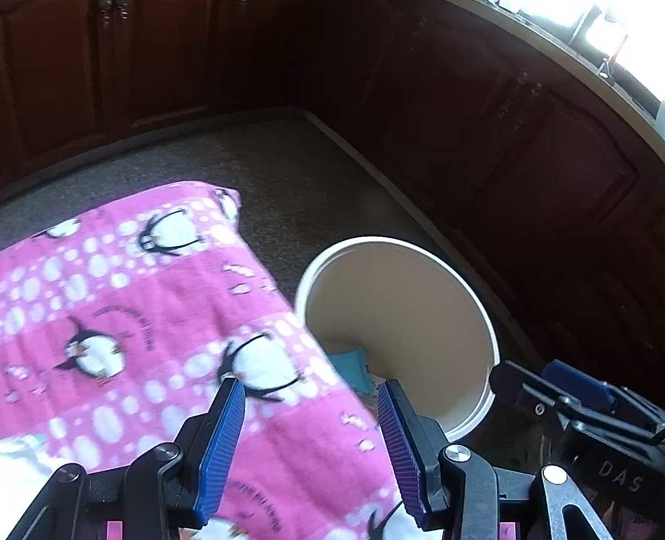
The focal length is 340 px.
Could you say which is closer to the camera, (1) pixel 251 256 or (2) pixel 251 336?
(2) pixel 251 336

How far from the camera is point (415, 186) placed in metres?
1.158

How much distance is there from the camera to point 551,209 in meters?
0.785

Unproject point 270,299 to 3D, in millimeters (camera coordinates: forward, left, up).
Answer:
(254, 46, -22)

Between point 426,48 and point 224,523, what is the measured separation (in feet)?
3.828

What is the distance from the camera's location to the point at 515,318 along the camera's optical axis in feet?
3.277

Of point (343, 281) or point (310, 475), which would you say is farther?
point (343, 281)

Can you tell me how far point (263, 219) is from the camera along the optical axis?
3.439 feet

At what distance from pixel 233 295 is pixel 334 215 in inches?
36.55

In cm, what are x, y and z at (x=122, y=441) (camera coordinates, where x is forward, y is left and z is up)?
(15.8, 12.6, -10.0)

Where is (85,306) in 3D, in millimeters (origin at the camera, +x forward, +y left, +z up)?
(200, 178, -22)

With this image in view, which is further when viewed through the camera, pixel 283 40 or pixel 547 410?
pixel 283 40

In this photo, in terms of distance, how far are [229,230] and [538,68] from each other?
867 mm

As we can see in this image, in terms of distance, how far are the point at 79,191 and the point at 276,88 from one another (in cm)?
86.9

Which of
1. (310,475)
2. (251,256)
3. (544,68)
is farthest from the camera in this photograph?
(544,68)

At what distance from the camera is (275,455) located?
0.181m

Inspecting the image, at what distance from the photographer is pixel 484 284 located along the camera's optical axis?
3.472ft

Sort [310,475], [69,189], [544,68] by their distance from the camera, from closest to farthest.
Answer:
[310,475]
[544,68]
[69,189]

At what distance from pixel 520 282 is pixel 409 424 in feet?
3.358

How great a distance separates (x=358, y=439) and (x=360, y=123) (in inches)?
49.01

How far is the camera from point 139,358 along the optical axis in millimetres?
193

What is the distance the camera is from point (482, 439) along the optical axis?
2.530 feet

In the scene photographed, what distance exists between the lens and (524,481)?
0.064 m
